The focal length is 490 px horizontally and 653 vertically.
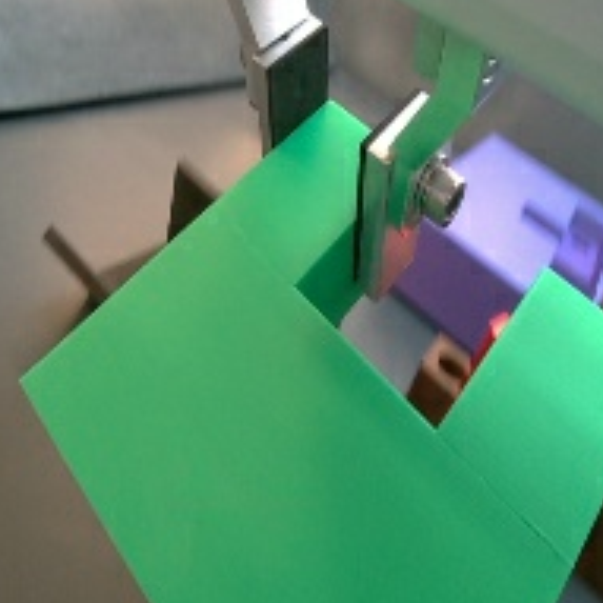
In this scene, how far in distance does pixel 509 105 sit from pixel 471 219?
0.276 meters

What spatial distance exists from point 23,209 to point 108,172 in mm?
68

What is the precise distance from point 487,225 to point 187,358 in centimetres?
30.4

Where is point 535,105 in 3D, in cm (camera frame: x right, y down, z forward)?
(26.6, -16.7, 55.9)

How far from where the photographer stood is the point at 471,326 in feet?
1.108

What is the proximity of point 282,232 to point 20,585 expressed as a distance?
0.138m

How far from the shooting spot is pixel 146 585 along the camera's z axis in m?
0.088

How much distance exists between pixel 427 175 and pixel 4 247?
25.1 cm

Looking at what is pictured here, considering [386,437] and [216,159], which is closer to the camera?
[386,437]

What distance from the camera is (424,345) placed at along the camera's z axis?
1.114 ft

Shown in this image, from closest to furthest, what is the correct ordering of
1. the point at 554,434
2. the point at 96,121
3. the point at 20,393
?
the point at 554,434 < the point at 20,393 < the point at 96,121

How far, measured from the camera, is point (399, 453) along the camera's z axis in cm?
9.8

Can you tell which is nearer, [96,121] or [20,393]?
[20,393]

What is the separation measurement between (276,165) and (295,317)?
4.0 centimetres

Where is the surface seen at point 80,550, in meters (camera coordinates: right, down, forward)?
(-0.084, 0.071, 0.185)

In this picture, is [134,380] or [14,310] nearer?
[134,380]

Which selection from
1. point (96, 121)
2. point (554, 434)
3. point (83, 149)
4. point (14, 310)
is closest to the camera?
point (554, 434)

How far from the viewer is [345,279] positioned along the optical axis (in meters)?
0.138

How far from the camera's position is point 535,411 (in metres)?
0.102

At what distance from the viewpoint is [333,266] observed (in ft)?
0.420

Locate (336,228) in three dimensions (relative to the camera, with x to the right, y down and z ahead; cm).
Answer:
(0.9, -1.4, 12.5)

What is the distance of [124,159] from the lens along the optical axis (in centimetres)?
37.0

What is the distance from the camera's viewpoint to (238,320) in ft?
0.373
